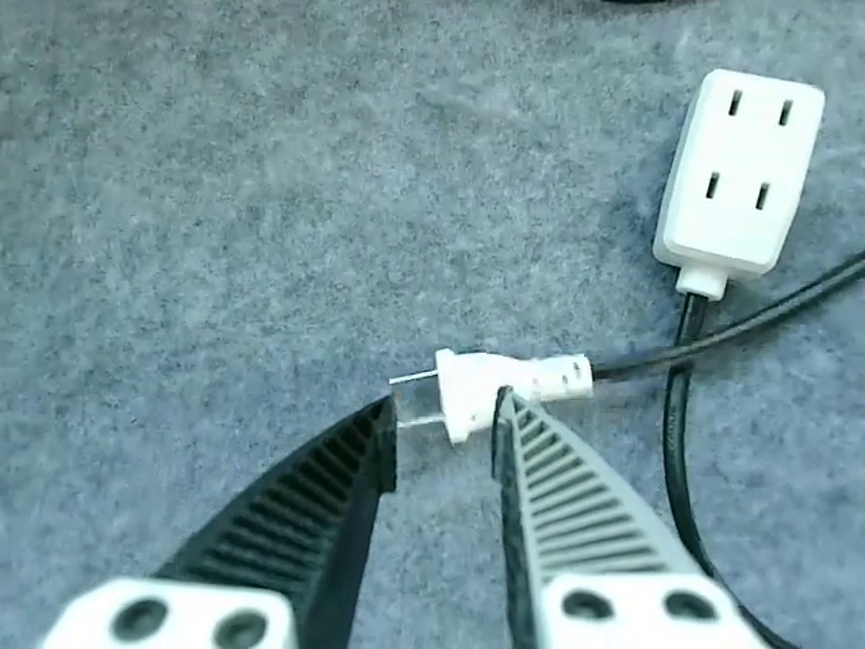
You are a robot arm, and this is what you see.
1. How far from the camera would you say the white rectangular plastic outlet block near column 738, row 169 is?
Roughly 6.0 inches.
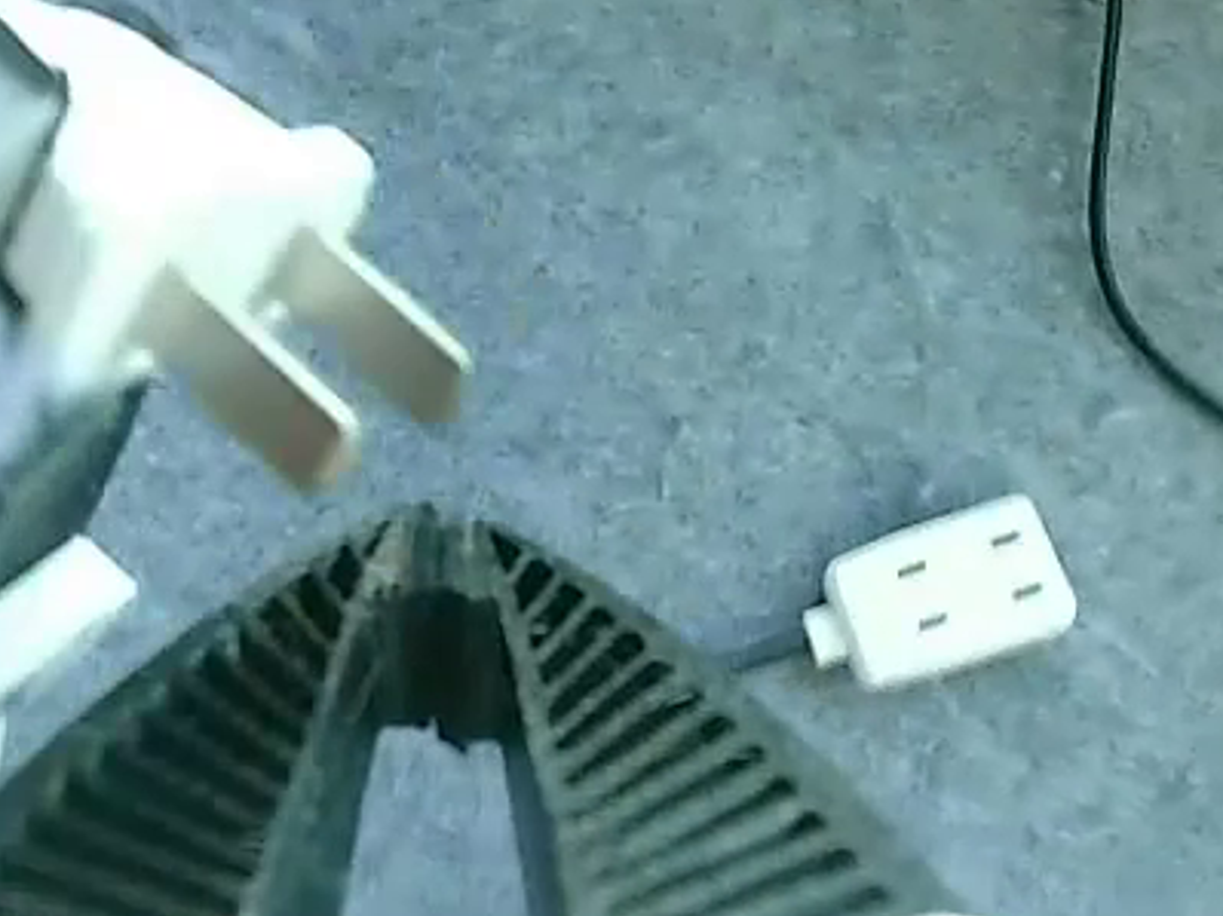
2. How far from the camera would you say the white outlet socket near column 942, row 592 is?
Roughly 12.1 inches.
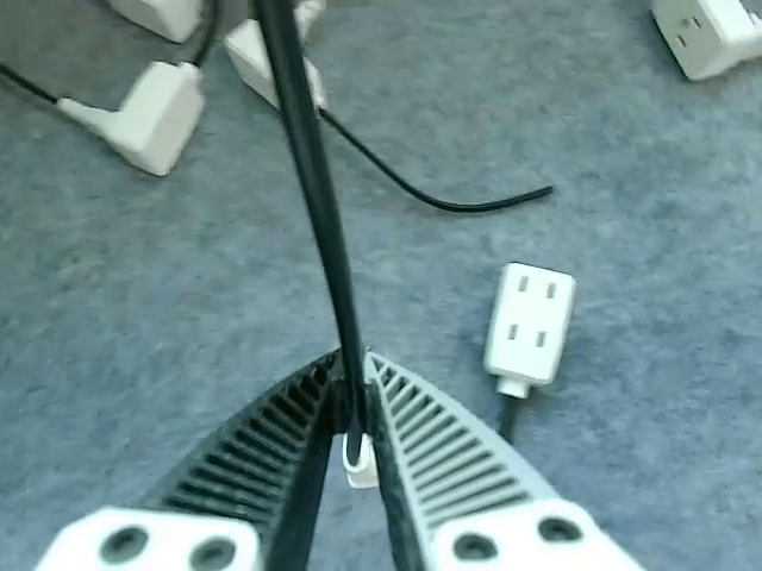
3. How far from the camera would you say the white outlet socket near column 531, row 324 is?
Roughly 9.0 inches.
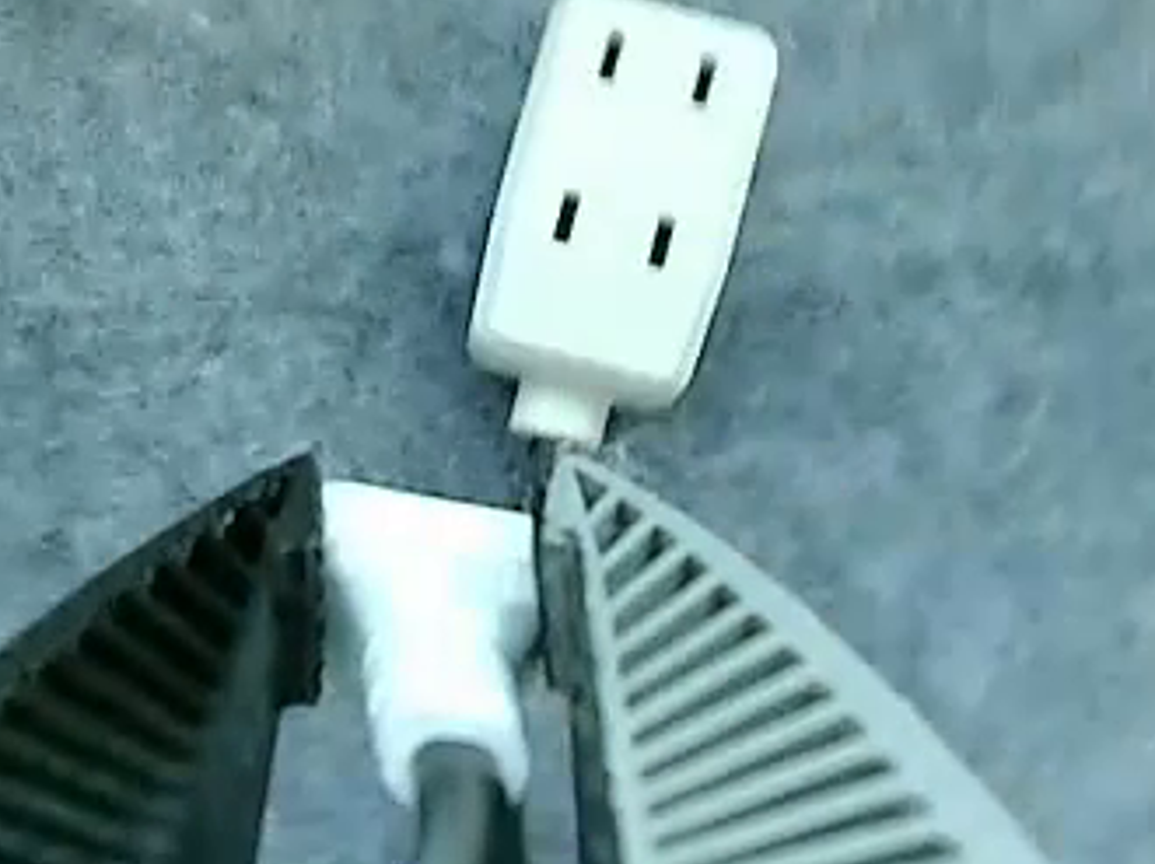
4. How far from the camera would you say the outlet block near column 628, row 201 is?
Roughly 7.7 inches.
